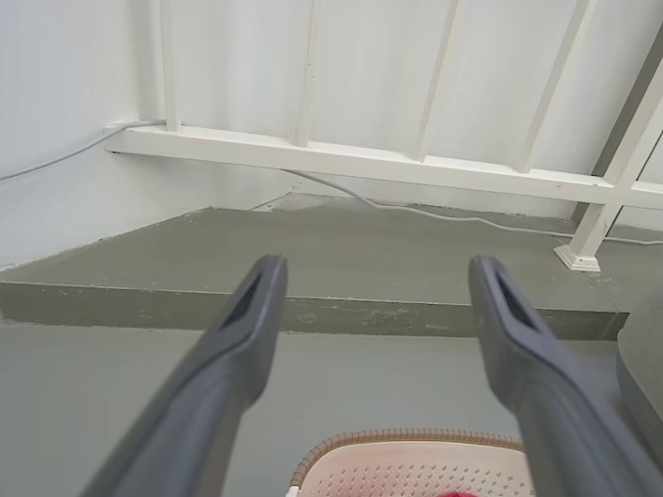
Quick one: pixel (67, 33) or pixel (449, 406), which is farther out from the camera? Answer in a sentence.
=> Of pixel (449, 406) and pixel (67, 33), the more remote from the camera is pixel (449, 406).
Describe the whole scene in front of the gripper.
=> Two grey gripper fingers reach over a grey floor towards a pale basket with small holes and a brown rim, with something red just visible inside. Behind it is a low grey-green step with a white metal railing and a thin cable against a white wall. A rounded grey object is partly visible at the right edge.
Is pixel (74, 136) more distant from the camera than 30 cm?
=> yes
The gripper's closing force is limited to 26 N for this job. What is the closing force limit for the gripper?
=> 26 N
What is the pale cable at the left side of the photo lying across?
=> The end of the white rail
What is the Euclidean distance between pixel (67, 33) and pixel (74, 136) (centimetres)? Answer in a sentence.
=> The actual distance between pixel (67, 33) and pixel (74, 136) is close to 13.0 cm.
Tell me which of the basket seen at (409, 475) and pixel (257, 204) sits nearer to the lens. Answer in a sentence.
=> Measured from the camera, the closer of the basket seen at (409, 475) and pixel (257, 204) is the basket seen at (409, 475).
